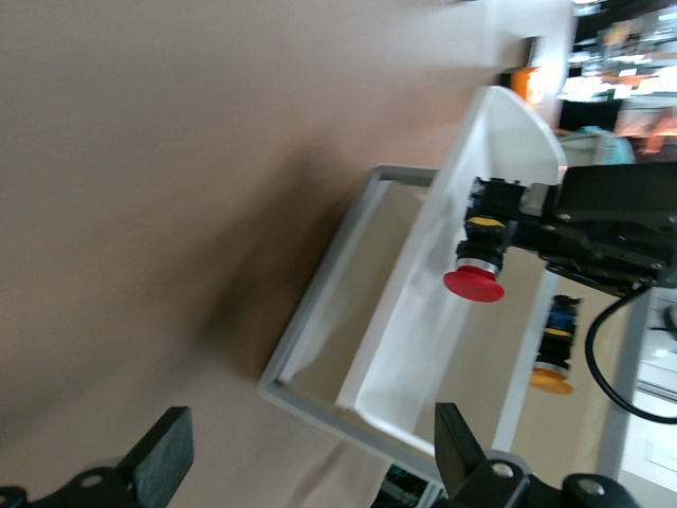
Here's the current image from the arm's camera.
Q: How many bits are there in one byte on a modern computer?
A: Eight
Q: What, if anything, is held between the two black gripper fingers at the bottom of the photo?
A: Nothing
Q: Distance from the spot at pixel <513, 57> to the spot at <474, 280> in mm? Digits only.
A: 763
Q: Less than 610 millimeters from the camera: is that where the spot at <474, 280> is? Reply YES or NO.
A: YES.
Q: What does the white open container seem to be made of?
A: Plastic
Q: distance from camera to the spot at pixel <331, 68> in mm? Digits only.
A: 385
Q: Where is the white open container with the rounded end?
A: It is in a larger open bin with a grey rim.
